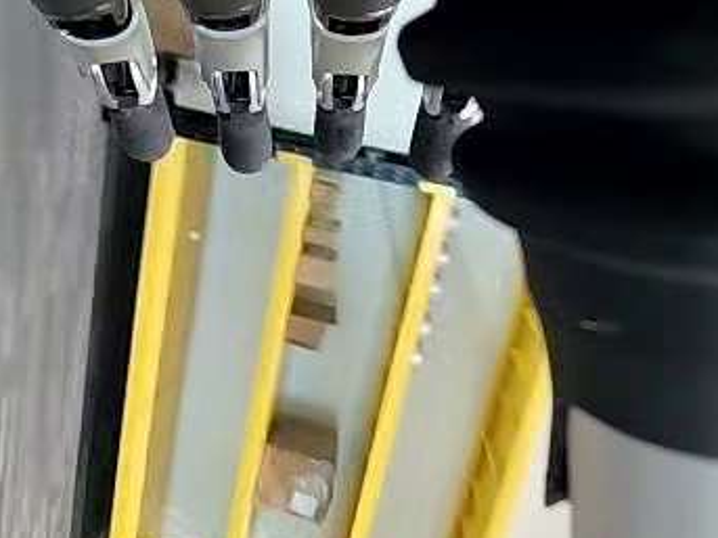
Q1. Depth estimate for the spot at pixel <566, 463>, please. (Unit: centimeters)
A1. 8.4 cm

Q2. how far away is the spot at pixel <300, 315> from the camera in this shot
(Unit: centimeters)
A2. 135.5 cm

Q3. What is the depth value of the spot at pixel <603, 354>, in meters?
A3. 0.072 m

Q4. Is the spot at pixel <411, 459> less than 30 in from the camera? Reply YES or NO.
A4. NO

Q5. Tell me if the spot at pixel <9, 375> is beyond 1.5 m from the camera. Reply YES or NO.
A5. NO

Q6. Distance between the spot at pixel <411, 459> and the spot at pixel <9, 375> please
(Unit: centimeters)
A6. 91.0 cm

